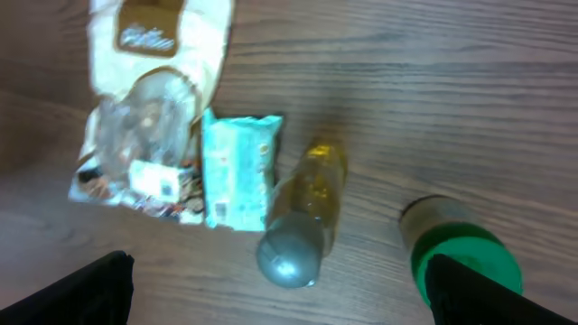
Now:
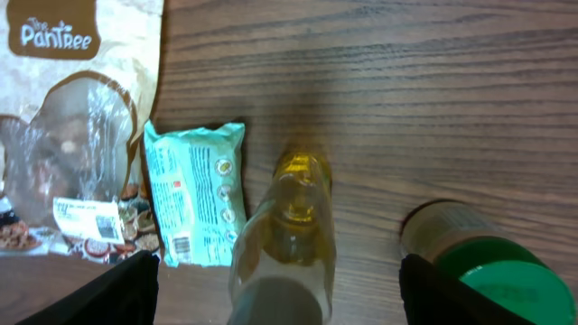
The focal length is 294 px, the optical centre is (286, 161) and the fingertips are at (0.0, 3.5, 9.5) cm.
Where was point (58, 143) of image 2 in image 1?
[139, 119]
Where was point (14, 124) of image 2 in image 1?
[109, 102]
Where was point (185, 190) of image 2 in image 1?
[230, 165]
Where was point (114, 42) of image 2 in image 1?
[190, 47]
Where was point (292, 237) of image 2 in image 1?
[310, 197]
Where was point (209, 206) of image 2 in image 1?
[247, 179]
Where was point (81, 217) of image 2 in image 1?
[150, 176]
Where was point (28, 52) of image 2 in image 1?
[125, 50]
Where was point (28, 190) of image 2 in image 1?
[113, 153]
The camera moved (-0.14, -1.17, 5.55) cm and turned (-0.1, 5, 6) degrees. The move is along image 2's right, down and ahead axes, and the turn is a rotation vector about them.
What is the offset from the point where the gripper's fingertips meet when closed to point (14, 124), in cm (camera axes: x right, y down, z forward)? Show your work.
Match in image 1: (109, 102)
Lens distortion: small
Without the rotation = (109, 102) rotated by (0.1, -5, -6) degrees = (66, 119)
Disparity in x = 66 - 14 = 52 px
Pixels from centre = 66 - 286 = -220 px
Depth = (focal length · move right - pixels from centre · move ahead) / disparity = (294 · (-0.14) - (-220) · 5.55) / 52 = (-41.16 - (-1221)) / 52 = 1179.84 / 52 = 22.7 cm
Right of the camera ≈ -21.2 cm
Down from the camera ≈ -2.9 cm
Offset = (right, down, depth) - fingertips = (-21.2, -2.9, 22.7) - (0.0, 3.5, 9.5) = (-21.2, -6.4, 13.2) cm
Would the fingertips close on that exact spot? no
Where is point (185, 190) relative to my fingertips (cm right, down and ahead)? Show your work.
Match in image 1: (230, 165)
Lens distortion: small
Without the rotation = (230, 165) rotated by (0.1, -5, -6) degrees = (204, 172)
Disparity in x = 204 - 185 = 19 px
Pixels from centre = 204 - 286 = -82 px
Depth = (focal length · move right - pixels from centre · move ahead) / disparity = (294 · (-0.14) - (-82) · 5.55) / 19 = (-41.16 - (-455.1)) / 19 = 413.94 / 19 = 21.8 cm
Right of the camera = (x - centre x) · depth / focal length = (185 - 286) · 21.8 / 294 = -7.5 cm
Down from the camera = (y - centre y) · depth / focal length = (190 - 161) · 21.8 / 294 = 2.2 cm
Offset = (right, down, depth) - fingertips = (-7.5, 2.2, 21.8) - (0.0, 3.5, 9.5) = (-7.5, -1.3, 12.3) cm
Would the fingertips close on that exact spot? no
